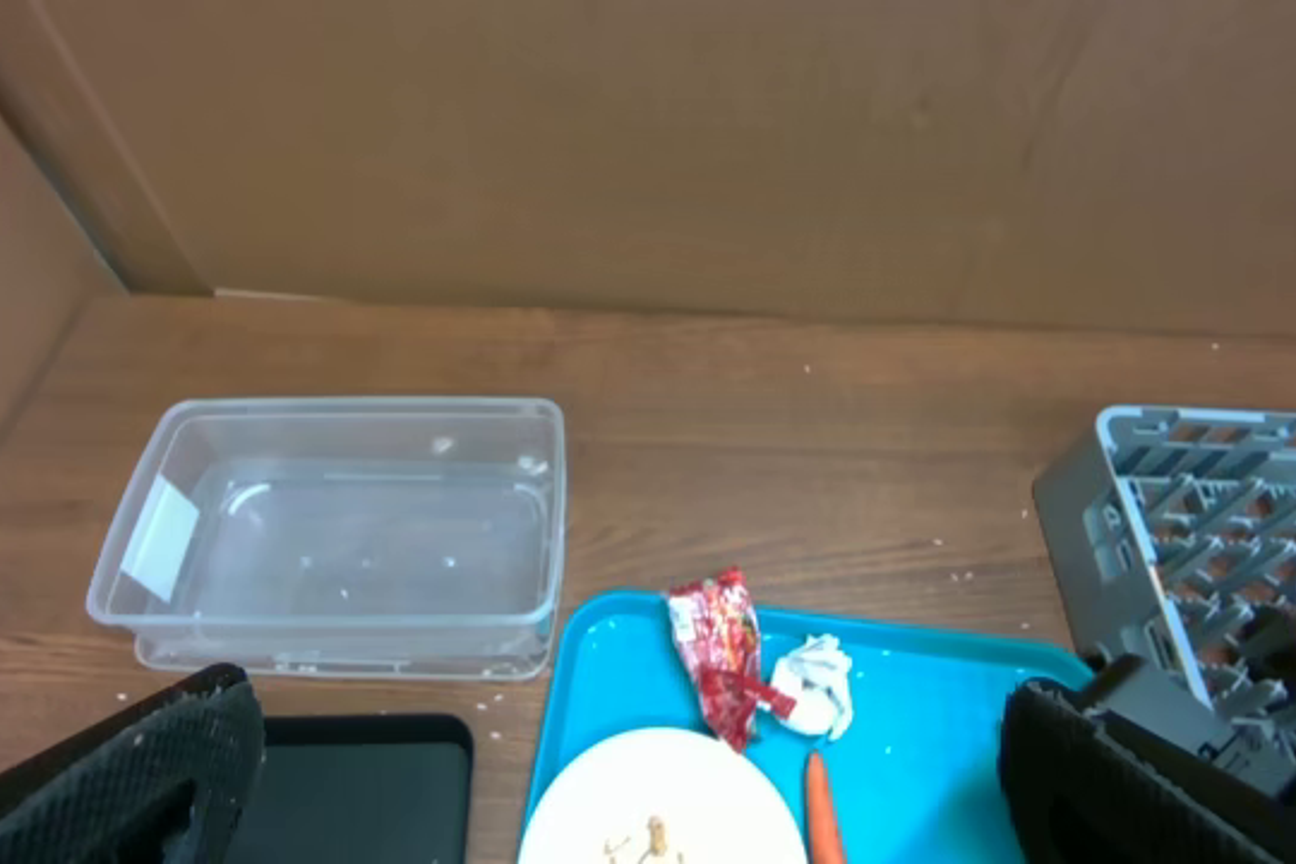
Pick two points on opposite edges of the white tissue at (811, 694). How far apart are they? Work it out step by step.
True span ≈ 7.0 cm
Endpoints: (809, 637), (814, 735)
Span in pixels = √((814 - 809)² + (735 - 637)²) = 98 px
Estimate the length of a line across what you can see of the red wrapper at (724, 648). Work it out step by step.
True span ≈ 10.8 cm
Endpoints: (699, 584), (755, 725)
Span in pixels = √((755 - 699)² + (725 - 584)²) = 152 px
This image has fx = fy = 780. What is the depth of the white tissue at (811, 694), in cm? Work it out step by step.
Depth = focal length · true span / span in pixels = 780 · 7.0 / 98 = 55.7 cm
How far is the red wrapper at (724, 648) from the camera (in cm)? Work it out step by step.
Depth = focal length · true span / span in pixels = 780 · 10.8 / 152 = 55.4 cm
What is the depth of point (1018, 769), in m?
0.092
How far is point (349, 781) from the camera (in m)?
0.544
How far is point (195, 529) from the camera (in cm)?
63.4
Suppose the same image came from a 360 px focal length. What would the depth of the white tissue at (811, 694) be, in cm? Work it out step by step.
Depth = focal length · true span / span in pixels = 360 · 7.0 / 98 = 25.7 cm
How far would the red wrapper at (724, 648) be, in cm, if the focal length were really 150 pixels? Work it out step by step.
Depth = focal length · true span / span in pixels = 150 · 10.8 / 152 = 10.7 cm
